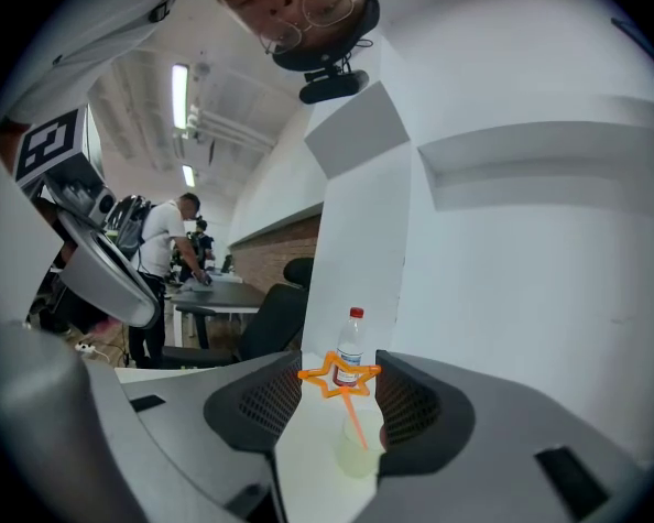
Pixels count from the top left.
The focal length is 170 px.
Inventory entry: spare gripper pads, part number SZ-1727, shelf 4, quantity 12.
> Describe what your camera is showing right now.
Between the dark gripper fingers are an orange star-shaped item on a stick, a pale translucent cup and a red-capped bottle on a white surface, with people and a desk in the room behind.
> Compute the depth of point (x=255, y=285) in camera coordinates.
Roughly 70.9 inches from the viewpoint.
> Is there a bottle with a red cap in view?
Yes, there is a bottle with a red cap.
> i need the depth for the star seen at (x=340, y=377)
I'd say 12.2 inches.
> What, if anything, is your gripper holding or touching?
Nothing that can be clearly seen.
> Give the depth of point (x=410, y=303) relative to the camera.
Point (x=410, y=303) sits about 14.1 inches away.
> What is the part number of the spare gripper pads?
SZ-1727
